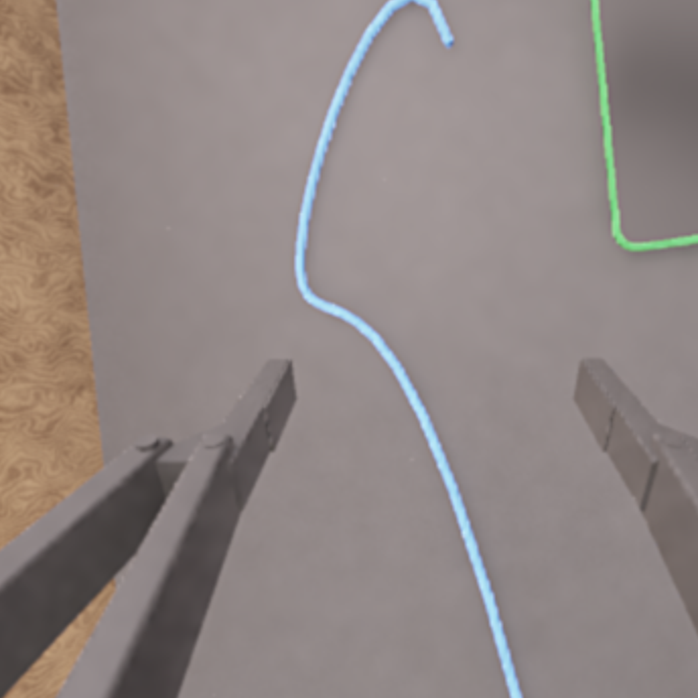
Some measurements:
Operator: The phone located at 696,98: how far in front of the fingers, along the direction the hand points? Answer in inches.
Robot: Roughly 3.9 in.
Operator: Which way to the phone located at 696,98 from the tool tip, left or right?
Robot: Right.
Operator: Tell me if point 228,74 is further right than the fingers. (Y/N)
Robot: N.
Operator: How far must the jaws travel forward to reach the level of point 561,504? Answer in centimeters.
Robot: Roughly 4.5 cm.
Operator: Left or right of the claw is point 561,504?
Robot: Right.
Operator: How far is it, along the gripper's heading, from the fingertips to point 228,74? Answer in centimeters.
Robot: Roughly 20.5 cm.
